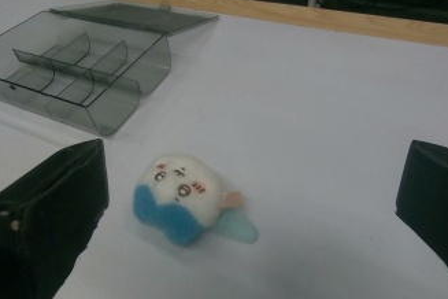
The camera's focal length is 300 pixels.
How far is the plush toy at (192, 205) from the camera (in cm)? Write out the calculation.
Real size ≈ 8.5 cm
Edge pixels: (144, 174), (249, 242)
Apparent size = √((249 - 144)² + (242 - 174)²) = 125 px
Depth = focal length · real size / apparent size = 300 · 8.5 / 125 = 20.4 cm
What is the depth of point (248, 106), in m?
0.29
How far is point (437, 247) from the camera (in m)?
0.08
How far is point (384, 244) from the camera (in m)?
0.20
